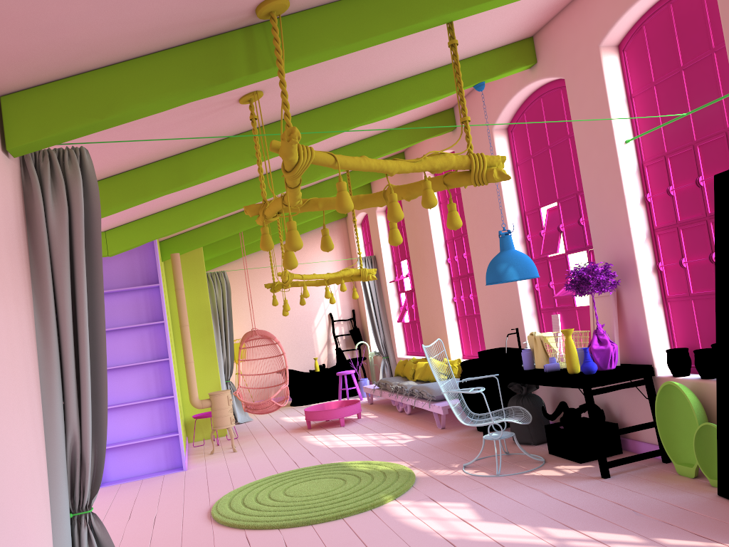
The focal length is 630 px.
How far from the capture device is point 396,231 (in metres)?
4.40

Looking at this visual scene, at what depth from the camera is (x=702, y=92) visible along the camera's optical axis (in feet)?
15.6

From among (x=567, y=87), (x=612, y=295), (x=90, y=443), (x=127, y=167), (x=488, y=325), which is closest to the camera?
(x=90, y=443)

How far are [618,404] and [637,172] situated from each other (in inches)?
83.2

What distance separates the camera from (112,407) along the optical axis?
25.2 feet

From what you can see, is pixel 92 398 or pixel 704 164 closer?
pixel 92 398

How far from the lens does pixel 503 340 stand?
7.84 meters

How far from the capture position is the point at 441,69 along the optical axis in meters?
6.10

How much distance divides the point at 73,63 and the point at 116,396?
5613mm

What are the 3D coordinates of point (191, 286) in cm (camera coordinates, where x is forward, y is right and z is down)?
(1017, -278, 9)

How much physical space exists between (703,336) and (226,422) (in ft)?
19.7

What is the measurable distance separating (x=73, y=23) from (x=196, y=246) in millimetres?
6602

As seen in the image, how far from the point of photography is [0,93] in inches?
125

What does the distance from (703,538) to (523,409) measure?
114 inches

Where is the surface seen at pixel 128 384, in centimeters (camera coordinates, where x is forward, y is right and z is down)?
(796, -297, 130)

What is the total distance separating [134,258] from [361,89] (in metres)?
4.04

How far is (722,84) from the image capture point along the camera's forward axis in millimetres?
4593

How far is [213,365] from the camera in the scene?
33.3ft

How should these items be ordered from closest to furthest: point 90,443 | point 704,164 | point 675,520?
point 90,443 < point 675,520 < point 704,164

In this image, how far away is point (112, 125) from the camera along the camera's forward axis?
11.3 ft

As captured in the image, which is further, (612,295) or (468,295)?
(468,295)

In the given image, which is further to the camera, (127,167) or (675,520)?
(127,167)

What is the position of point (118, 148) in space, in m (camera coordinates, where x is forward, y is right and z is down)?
(4.65, -1.81, -0.97)
